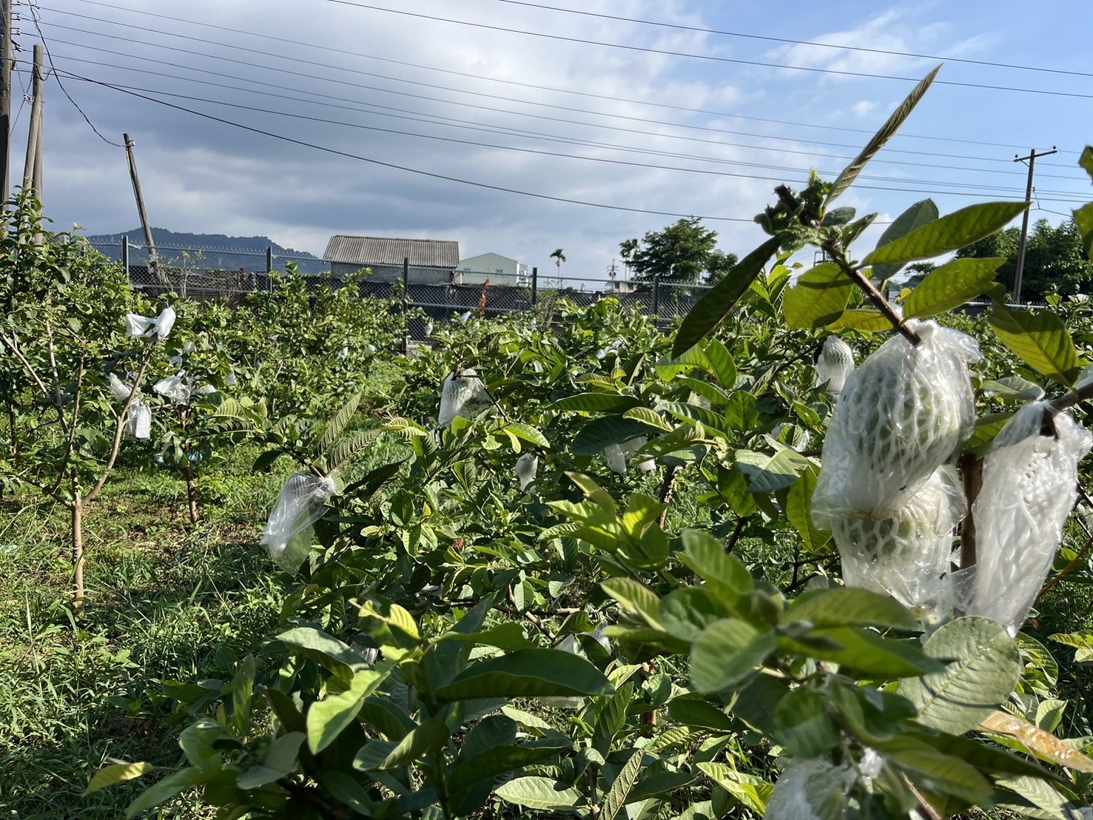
The photo places the white plastic bag on fruit at (895,424) at a depth of 75 centimeters.
Relative to the camera, the surface at (307,550) sits at a depth of 84 centimeters.
Along the camera's viewing axis, the green leaf at (528,676) is 73 centimeters out.
